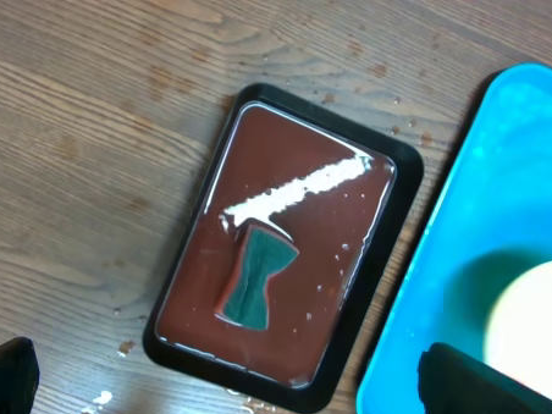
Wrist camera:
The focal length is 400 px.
Approach-axis distance from fingertips to the blue plate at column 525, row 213, please. [metres] Format: JSON
Answer: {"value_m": 0.304}
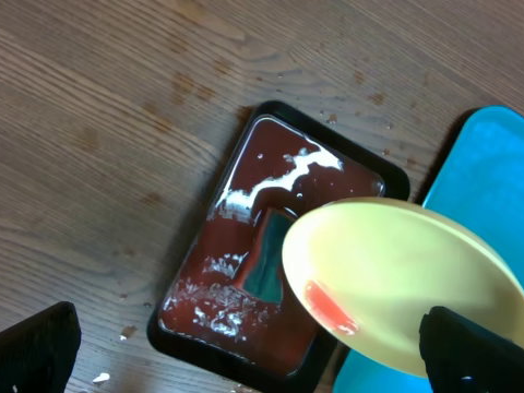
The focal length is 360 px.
Approach-axis distance from fingertips to the black tray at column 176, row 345, please. [metres] Format: JSON
Answer: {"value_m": 0.192}
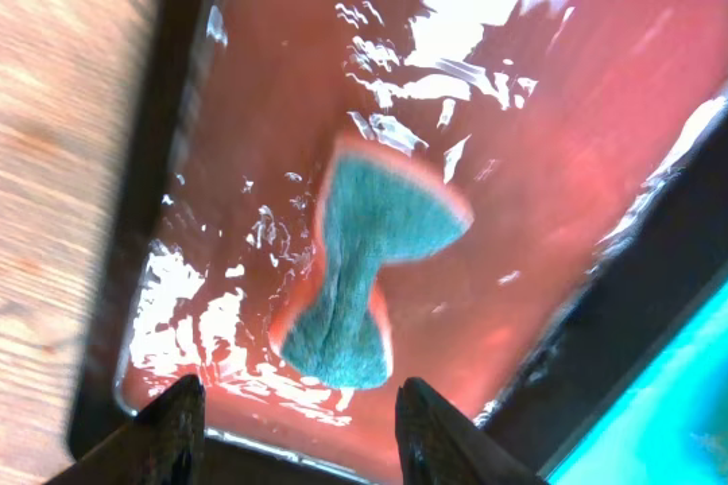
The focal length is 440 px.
Approach-axis distance from fingertips to the black tray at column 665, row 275, please. [metres] Format: JSON
Answer: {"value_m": 0.063}
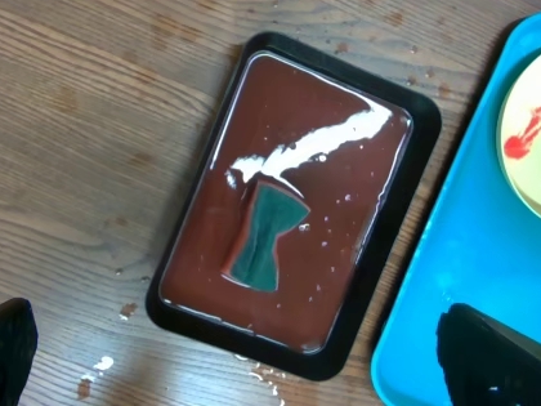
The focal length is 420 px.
Approach-axis distance from fingertips to the black tray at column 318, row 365, please. [metres] Format: JSON
Answer: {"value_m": 0.203}
